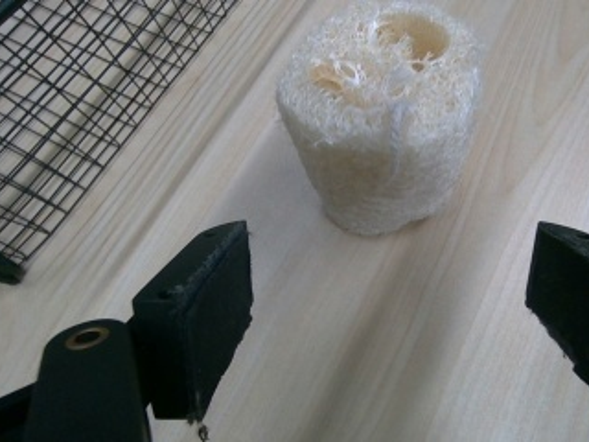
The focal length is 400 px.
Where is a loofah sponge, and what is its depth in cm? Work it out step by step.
Location: (378, 87)
Endpoints: (299, 151), (478, 70)
Apparent size = √((478 − 299)² + (151 − 70)²) = 196 px
True size ≈ 5.6 cm
Distance from the camera = focal length × true size ÷ apparent size = 400 × 5.6 ÷ 196 = 11.4 cm
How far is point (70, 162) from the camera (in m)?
0.196
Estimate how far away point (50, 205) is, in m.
0.188
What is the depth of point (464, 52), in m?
0.114
